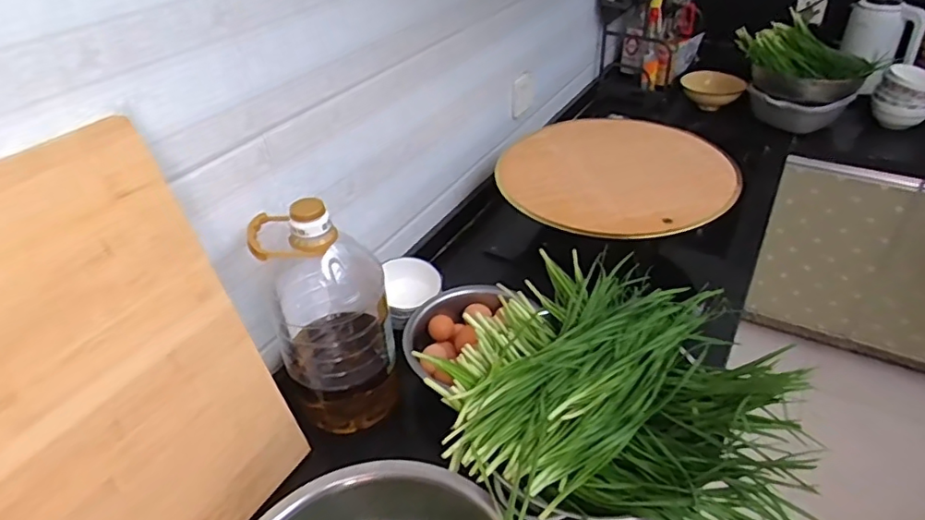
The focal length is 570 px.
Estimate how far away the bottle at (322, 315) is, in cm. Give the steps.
Endpoints: (298, 199), (364, 430)
Physical span ≈ 33.0 cm
Span in the image = √((364 - 298)² + (430 - 199)²) = 240 px
Depth = focal length · physical span / span in the image = 570 · 33.0 / 240 = 78.4 cm
